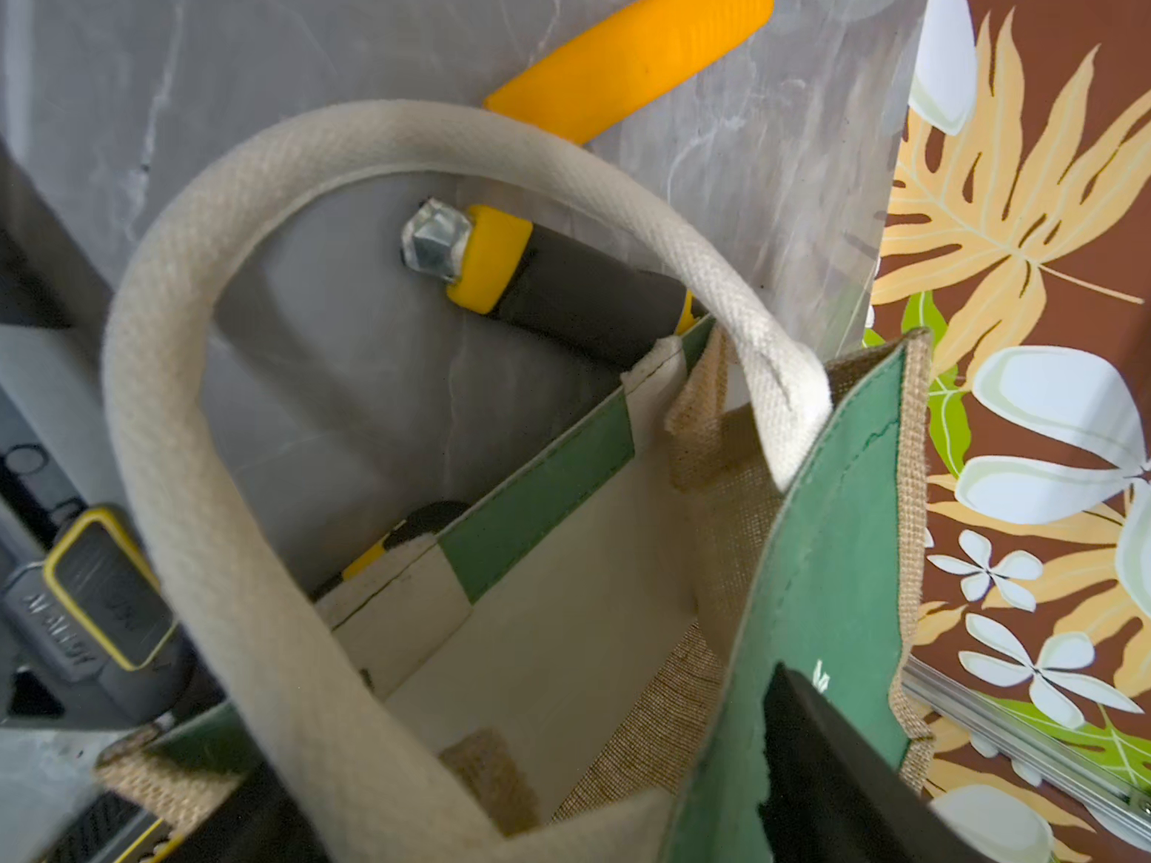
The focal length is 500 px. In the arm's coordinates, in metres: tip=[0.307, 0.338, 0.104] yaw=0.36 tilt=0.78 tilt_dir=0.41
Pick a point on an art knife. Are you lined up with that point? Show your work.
Art knife: at (83, 595)
Spot straight below the gripper: (353, 503)
Gap right in the picture ≈ -0.059 m
Gap up in the picture ≈ 0.018 m (as if seen from straight overhead; perspective puts the point's pixel below the landing spot)
Picture right, in the arm's axes = (cos(yaw), sin(yaw)) = (cos(0.36), sin(0.36)) = (0.936, 0.352)
Picture up, in the arm's axes = (-sin(yaw), cos(yaw)) = (-0.352, 0.936)
Move = gap right · picture right + gap up · picture up = -0.059 · (0.936, 0.352) + 0.018 · (-0.352, 0.936) = (-0.062, -0.004) m
Target = tip + move = (0.307, 0.338) + (-0.062, -0.004) = (0.245, 0.334) m
Distance to move = √((-0.062)² + (-0.004)²) = 0.062 m
Lined up (within 0.02 m)? 0.062 ≥ 0.02, so no
